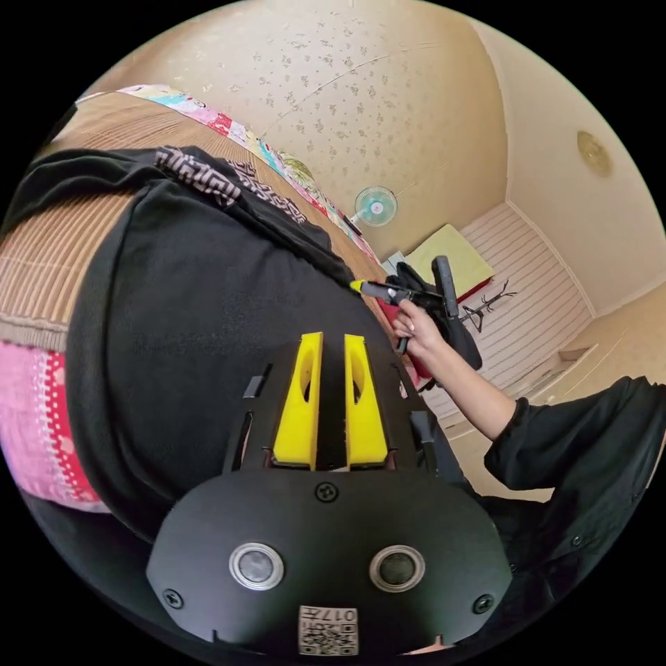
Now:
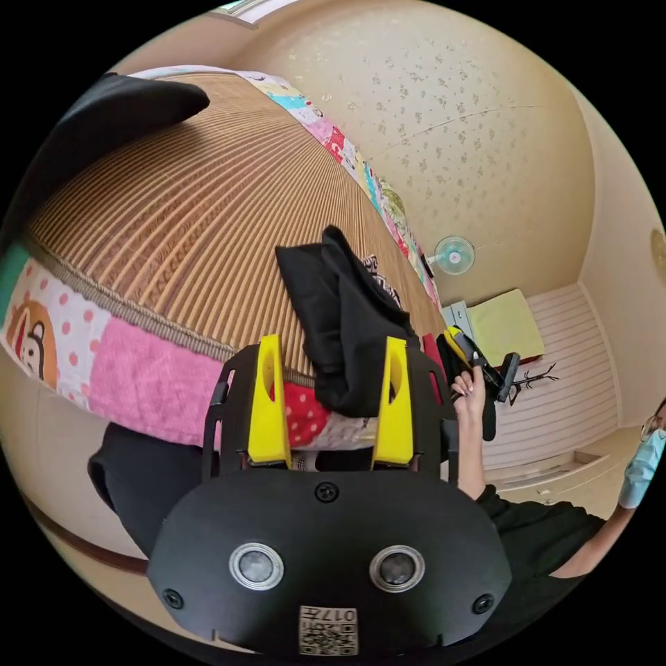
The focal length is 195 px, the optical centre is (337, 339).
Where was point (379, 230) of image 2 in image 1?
[284, 188]
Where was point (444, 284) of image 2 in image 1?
[374, 238]
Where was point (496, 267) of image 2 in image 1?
[421, 208]
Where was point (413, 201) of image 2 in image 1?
[318, 165]
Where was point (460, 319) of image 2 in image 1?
hidden
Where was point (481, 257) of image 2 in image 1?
[404, 202]
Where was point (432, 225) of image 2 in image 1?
[345, 183]
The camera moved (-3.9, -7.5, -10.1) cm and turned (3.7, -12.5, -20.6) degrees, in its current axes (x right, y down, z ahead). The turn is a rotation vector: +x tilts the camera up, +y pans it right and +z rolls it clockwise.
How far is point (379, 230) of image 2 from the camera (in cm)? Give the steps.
In image 1: (284, 188)
Lens distortion: too large to triangulate
Estimated depth ≈ 70.5 cm
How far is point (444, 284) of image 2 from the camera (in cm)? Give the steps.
In image 1: (374, 238)
Lens distortion: too large to triangulate
Estimated depth ≈ 215.9 cm
